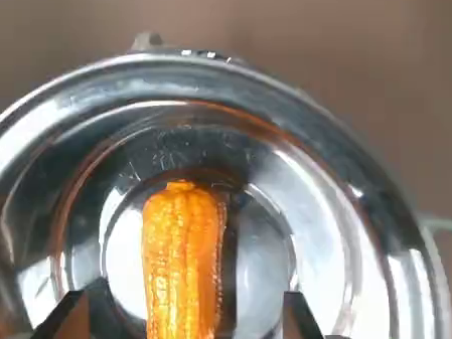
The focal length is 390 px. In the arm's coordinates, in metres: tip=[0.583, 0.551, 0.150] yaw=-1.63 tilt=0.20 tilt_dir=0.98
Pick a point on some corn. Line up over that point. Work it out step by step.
Corn: pixel (182, 264)
Spot straight below the gripper: (212, 261)
Offset right in the picture ≈ -0.015 m
Offset up in the picture ≈ 0.000 m
Picture right, in the arm's axes = (cos(yaw), sin(yaw)) = (cos(-1.63), sin(-1.63)) = (-0.059, -0.998)
Picture up, in the arm's axes = (-sin(yaw), cos(yaw)) = (0.998, -0.059)
Move = offset right × picture right + offset up × picture up = -0.015 × (-0.059, -0.998) + 0.000 × (0.998, -0.059) = (0.001, 0.015) m
New position = tip + move = (0.583, 0.551) + (0.001, 0.015) = (0.584, 0.566) m
Distance to move = √(0.001² + 0.015²) = 0.015 m
Lined up to begin with (within 0.02 m)? 0.015 < 0.02, so yes
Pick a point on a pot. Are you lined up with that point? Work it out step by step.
Pot: pixel (17, 182)
Spot straight below the gripper: (212, 261)
Offset right in the picture ≈ -0.098 m
Offset up in the picture ≈ 0.044 m
Picture right, in the arm's axes = (cos(yaw), sin(yaw)) = (cos(-1.63), sin(-1.63)) = (-0.059, -0.998)
Picture up, in the arm's axes = (-sin(yaw), cos(yaw)) = (0.998, -0.059)
Move = offset right × picture right + offset up × picture up = -0.098 × (-0.059, -0.998) + 0.044 × (0.998, -0.059) = (0.050, 0.095) m
New position = tip + move = (0.583, 0.551) + (0.050, 0.095) = (0.633, 0.646) m
Distance to move = √(0.050² + 0.095²) = 0.107 m
Lined up (within 0.02 m)? 0.107 ≥ 0.02, so no
